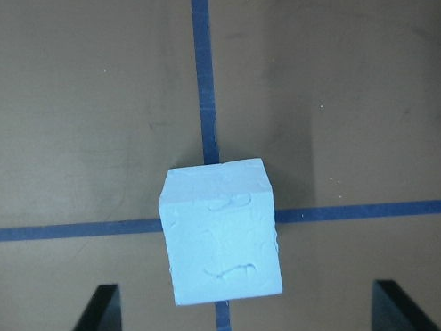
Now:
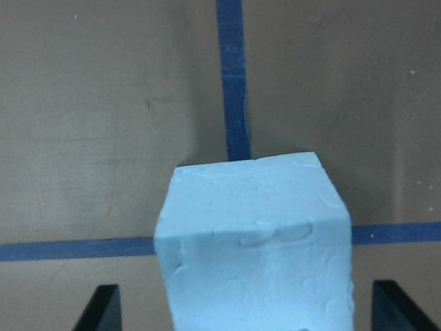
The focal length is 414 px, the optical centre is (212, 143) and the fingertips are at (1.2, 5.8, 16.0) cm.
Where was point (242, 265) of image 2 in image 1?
[211, 222]
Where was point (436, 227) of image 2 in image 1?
[345, 209]
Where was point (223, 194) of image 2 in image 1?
[200, 183]
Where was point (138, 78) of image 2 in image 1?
[144, 109]
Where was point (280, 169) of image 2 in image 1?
[237, 168]
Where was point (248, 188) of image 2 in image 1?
[216, 179]
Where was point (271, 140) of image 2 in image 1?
[232, 150]
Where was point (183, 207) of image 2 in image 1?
[175, 191]
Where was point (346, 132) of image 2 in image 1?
[281, 145]
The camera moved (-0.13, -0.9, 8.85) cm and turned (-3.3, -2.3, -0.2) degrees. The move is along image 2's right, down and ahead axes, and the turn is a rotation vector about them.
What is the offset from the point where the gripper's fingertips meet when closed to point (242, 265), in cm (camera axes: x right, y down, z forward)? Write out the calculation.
Same point in image 1: (211, 222)
Lens distortion: small
Without the rotation = (211, 222) rotated by (3.3, 2.3, 0.2) degrees = (227, 198)
Shift in y = 198 - 265 = -67 px
Pixels from centre = 198 - 143 = 55 px
Depth = (focal length × move down - pixels from centre × move ahead) / shift = (414 × (-0.9) - 55 × 8.85) / (-67) = (-372.6 - 486.75) / (-67) = -859.35 / (-67) = 12.8 cm
Right of the camera = (x - centre x) × depth / focal length = (242 - 212) × 12.8 / 414 = 0.9 cm
Down from the camera = (y - centre y) × depth / focal length = (265 - 143) × 12.8 / 414 = 3.8 cm
From the fingertips = (right, down, depth) - fingertips = (0.9, 3.8, 12.8) - (1.2, 5.8, 16.0) = (-0.3, -2.0, -3.2) cm
Is that point where the fingertips would close? no
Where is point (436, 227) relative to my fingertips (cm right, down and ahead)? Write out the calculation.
Same point in image 1: (345, 209)
Lens distortion: small
Without the rotation = (345, 209) rotated by (3.3, 2.3, 0.2) degrees = (362, 186)
Shift in x = 362 - 436 = -74 px
Pixels from centre = 362 - 212 = 150 px
Depth = (focal length × move right - pixels from centre × move ahead) / shift = (414 × (-0.13) - 150 × 8.85) / (-74) = (-53.82 - 1327.5) / (-74) = -1381.32 / (-74) = 18.7 cm
Right of the camera = (x - centre x) × depth / focal length = (436 - 212) × 18.7 / 414 = 10.1 cm
Down from the camera = (y - centre y) × depth / focal length = (227 - 143) × 18.7 / 414 = 3.8 cm
From the fingertips = (right, down, depth) - fingertips = (10.1, 3.8, 18.7) - (1.2, 5.8, 16.0) = (8.9, -2.0, 2.7) cm
Is that point where the fingertips would close? no
